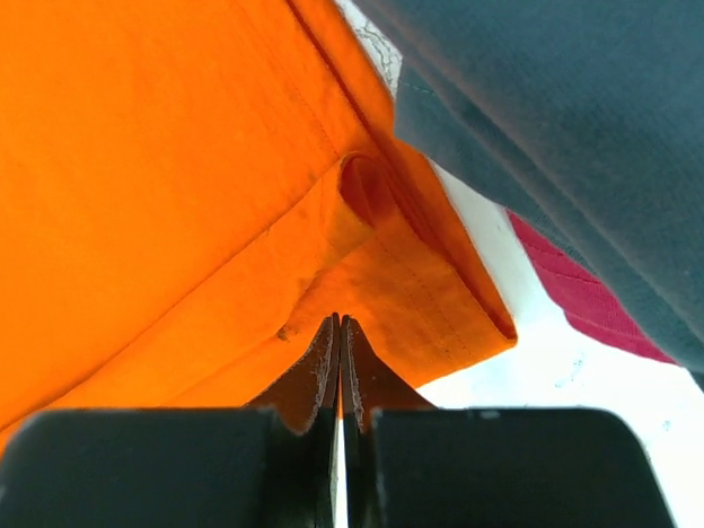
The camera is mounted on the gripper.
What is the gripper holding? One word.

Nothing

Tell me the depth offset from the spot at (433, 35) to the spot at (574, 270).

approx. 46 millimetres

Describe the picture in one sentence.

A dark two-fingered gripper is over a folded piece of orange fabric on a white surface, with blue-grey and dark red fabric to the right.

How much distance lies between the orange t-shirt near (158, 165) and the spot at (178, 403), point to point?

approx. 112 millimetres

please estimate depth for the orange t-shirt near (158, 165)

approx. 187 millimetres

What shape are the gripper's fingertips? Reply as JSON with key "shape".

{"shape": "pointed"}

